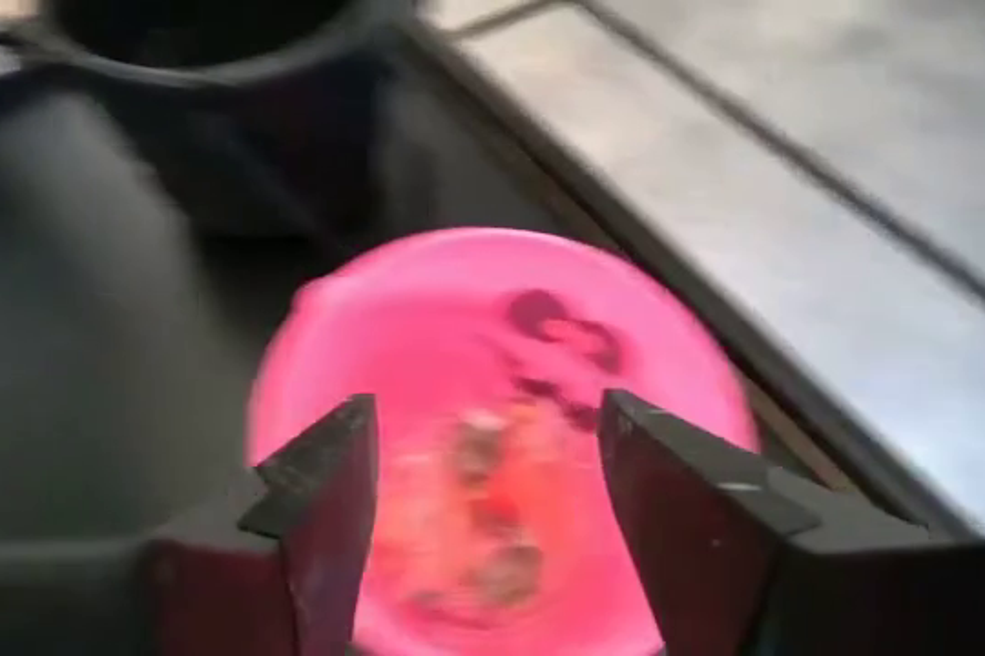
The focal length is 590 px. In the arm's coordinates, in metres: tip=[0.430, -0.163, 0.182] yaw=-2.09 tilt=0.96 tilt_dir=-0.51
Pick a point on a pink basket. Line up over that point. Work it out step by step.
Pink basket: pixel (487, 367)
Where the gripper would land: (459, 599)
Offset right in the image ≈ 0.014 m
Offset up in the image ≈ 0.092 m
Image right, in the arm's axes = (cos(yaw), sin(yaw)) = (cos(-2.09), sin(-2.09)) = (-0.496, -0.868)
Image up, in the arm's axes = (-sin(yaw), cos(yaw)) = (0.868, -0.496)
Move = offset right · image right + offset up · image up = 0.014 · (-0.496, -0.868) + 0.092 · (0.868, -0.496) = (0.073, -0.058) m
Goal = tip + move = (0.430, -0.163) + (0.073, -0.058) = (0.503, -0.221) m
Distance to move = √(0.073² + (-0.058)²) = 0.093 m
Lined up before moving (within 0.02 m)? 0.093 ≥ 0.02, so no
